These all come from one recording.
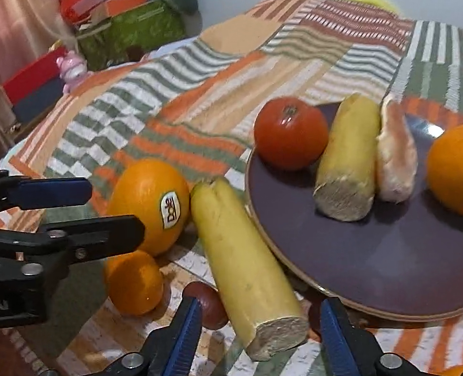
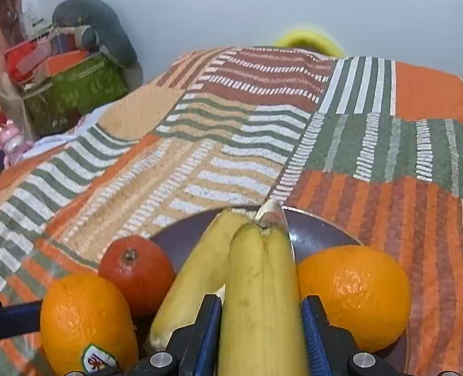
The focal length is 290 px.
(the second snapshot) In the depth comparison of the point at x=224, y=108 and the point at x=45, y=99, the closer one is the point at x=224, y=108.
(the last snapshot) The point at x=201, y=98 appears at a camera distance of 16.4 inches.
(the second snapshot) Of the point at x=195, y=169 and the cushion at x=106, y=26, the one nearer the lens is the point at x=195, y=169.
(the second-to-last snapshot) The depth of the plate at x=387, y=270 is 5.7 inches.
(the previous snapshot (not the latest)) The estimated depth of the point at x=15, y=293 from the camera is 2.7 inches.
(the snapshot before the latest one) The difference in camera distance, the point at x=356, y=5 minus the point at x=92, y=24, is -30.5 inches.
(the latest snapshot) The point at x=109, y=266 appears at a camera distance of 6.3 inches.
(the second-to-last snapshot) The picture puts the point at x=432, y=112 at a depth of 10.1 inches.
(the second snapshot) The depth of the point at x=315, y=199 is 10.0 inches.
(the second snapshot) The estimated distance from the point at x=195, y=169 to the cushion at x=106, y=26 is 55.1 inches.
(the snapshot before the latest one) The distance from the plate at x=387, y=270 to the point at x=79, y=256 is 6.2 inches.
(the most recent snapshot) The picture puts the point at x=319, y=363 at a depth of 2.9 inches.
